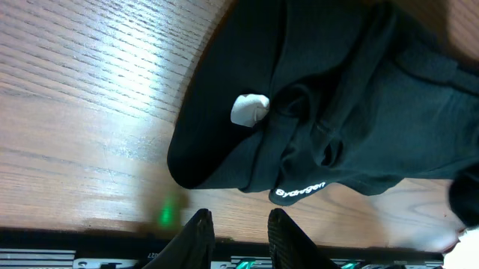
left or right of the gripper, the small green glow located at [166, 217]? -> Should be left.
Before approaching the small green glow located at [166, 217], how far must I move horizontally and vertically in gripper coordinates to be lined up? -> The sideways and vertical offset from the gripper's axis to the small green glow located at [166, 217] is 9.0 cm to the left and 14.7 cm down.
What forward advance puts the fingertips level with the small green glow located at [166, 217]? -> The small green glow located at [166, 217] is 14.8 cm ahead.
